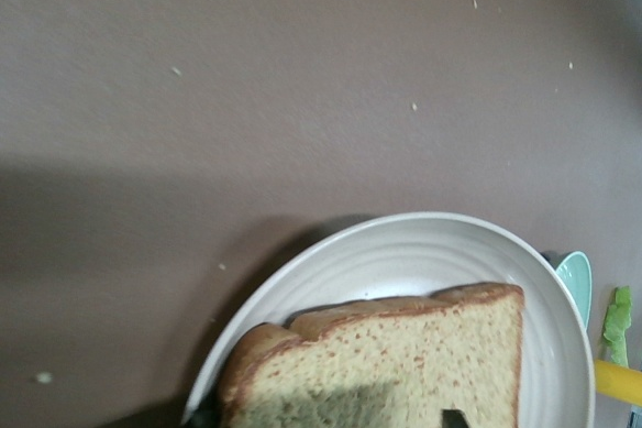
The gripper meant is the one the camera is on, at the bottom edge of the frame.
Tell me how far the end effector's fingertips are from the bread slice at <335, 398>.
1.1 cm
